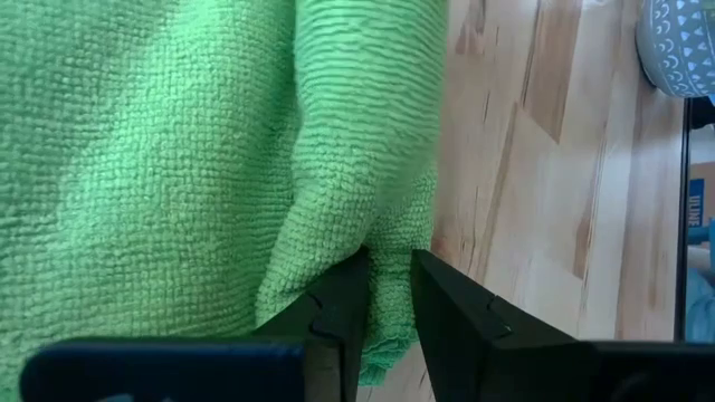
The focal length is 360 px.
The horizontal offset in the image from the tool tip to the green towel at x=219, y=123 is 45mm left.
